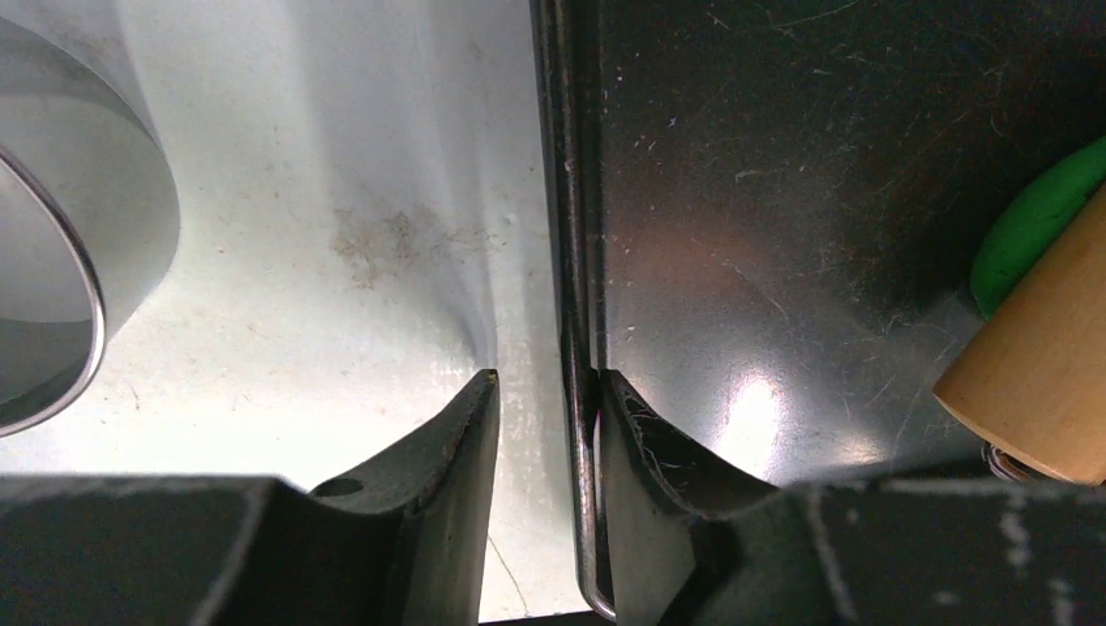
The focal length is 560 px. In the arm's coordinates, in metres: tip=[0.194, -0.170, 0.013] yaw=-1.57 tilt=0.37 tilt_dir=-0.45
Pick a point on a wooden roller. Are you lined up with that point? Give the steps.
Wooden roller: pixel (1019, 387)
Going straight down, the gripper lands at: (542, 360)
Gap right in the picture ≈ 0.110 m
Gap up in the picture ≈ 0.007 m (as if seen from straight overhead; perspective puts the point's pixel below the landing spot)
Picture right, in the arm's axes = (cos(yaw), sin(yaw)) = (cos(-1.57), sin(-1.57)) = (0.001, -1.000)
Picture up, in the arm's axes = (-sin(yaw), cos(yaw)) = (1.000, 0.001)
Move = gap right × picture right + gap up × picture up = 0.110 × (0.001, -1.000) + 0.007 × (1.000, 0.001) = (0.007, -0.110) m
Target = tip + move = (0.194, -0.170) + (0.007, -0.110) = (0.201, -0.280) m
Length of the move = √(0.007² + (-0.110)²) = 0.110 m
Lined up (within 0.02 m)? 0.110 ≥ 0.02, so no
